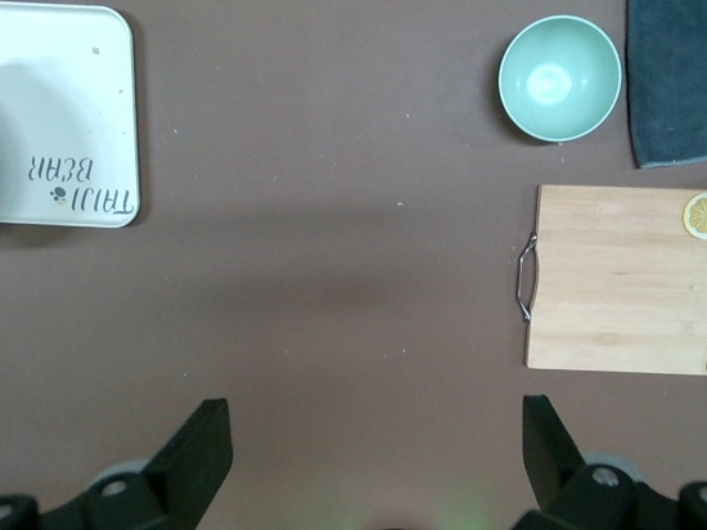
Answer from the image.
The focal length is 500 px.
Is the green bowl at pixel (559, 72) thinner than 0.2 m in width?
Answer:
yes
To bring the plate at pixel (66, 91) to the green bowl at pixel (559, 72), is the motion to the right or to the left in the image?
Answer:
right
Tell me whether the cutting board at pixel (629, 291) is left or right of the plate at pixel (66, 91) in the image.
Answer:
right
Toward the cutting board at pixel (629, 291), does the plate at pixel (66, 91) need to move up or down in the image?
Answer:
down
